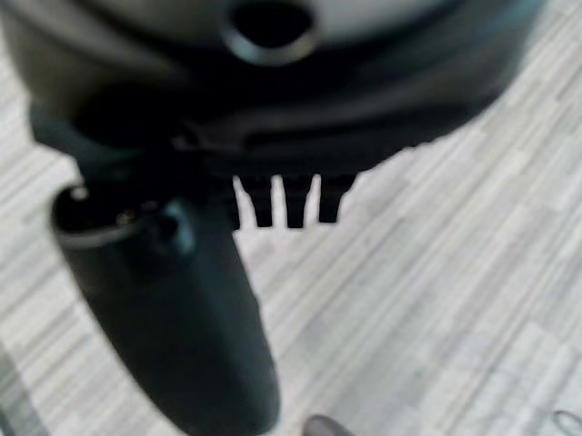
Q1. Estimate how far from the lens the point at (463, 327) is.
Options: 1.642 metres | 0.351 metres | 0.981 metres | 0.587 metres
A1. 0.587 metres

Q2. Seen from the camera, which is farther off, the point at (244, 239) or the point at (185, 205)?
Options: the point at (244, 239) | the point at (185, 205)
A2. the point at (244, 239)

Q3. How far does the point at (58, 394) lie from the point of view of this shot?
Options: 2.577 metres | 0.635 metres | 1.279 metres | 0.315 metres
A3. 0.635 metres

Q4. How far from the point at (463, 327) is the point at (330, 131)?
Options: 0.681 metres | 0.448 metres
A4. 0.681 metres

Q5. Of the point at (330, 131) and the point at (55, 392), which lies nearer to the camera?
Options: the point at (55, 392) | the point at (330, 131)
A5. the point at (330, 131)

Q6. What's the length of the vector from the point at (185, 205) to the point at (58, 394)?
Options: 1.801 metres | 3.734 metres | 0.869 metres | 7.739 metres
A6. 0.869 metres

